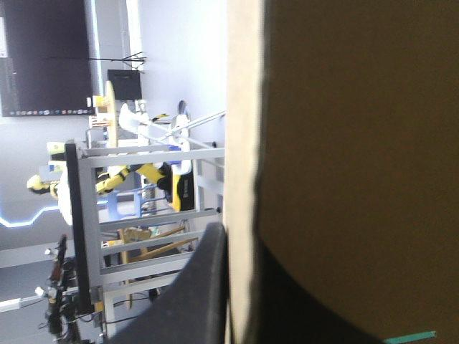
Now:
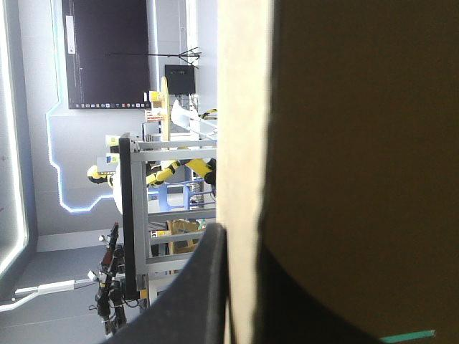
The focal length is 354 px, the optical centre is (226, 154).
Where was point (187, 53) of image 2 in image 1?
[131, 58]
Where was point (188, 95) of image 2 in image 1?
[134, 101]
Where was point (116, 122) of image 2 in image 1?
[56, 130]
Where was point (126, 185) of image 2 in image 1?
[75, 193]
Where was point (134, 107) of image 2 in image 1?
[75, 114]
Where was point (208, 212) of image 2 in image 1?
[161, 218]
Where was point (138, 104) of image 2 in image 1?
[80, 111]
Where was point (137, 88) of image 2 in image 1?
[78, 93]
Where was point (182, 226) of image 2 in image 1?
[134, 234]
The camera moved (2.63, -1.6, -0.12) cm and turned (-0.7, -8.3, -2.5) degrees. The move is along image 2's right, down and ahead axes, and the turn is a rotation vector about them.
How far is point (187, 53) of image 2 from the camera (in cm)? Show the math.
Match in image 1: (131, 58)
Lens distortion: small
With the camera's turn undone = (131, 58) rotated by (0.7, 8.3, 2.5) degrees = (188, 53)
Disparity in x = 188 - 187 = 1 px, too small to triangulate
Depth by eye: about 481.8 cm
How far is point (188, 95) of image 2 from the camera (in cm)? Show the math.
Match in image 1: (134, 101)
Lens distortion: small
With the camera's turn undone = (134, 101) rotated by (0.7, 8.3, 2.5) degrees = (189, 95)
Disparity in x = 189 - 188 = 1 px, too small to triangulate
Depth by eye: about 487.0 cm
